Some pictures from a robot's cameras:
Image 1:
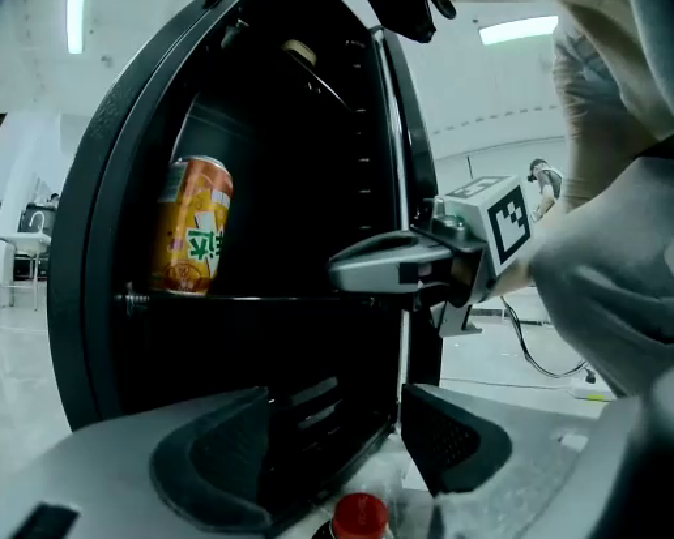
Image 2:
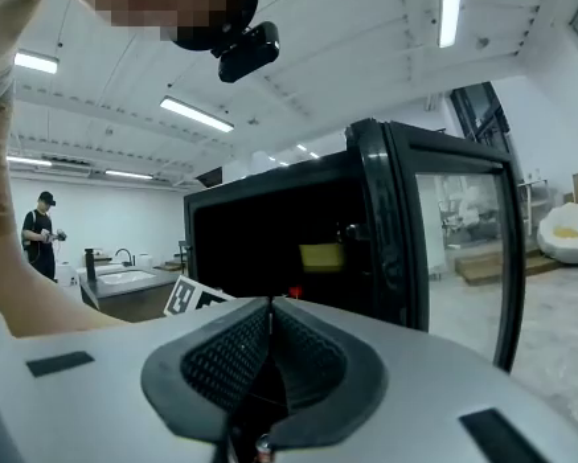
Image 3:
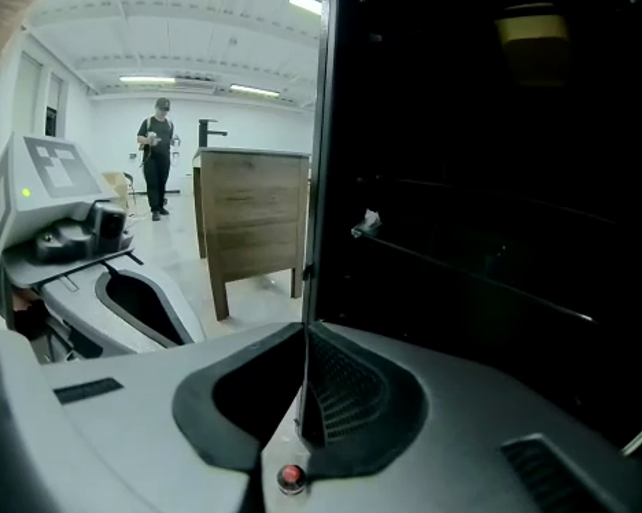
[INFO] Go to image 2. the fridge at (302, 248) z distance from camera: 44.1 centimetres
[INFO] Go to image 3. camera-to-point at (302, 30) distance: 200.3 centimetres
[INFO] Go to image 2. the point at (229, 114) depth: 285.9 centimetres
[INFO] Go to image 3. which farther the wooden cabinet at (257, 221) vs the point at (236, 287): the point at (236, 287)
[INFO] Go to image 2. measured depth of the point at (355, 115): 310.8 centimetres
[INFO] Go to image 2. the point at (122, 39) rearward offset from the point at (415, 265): 85.6 centimetres
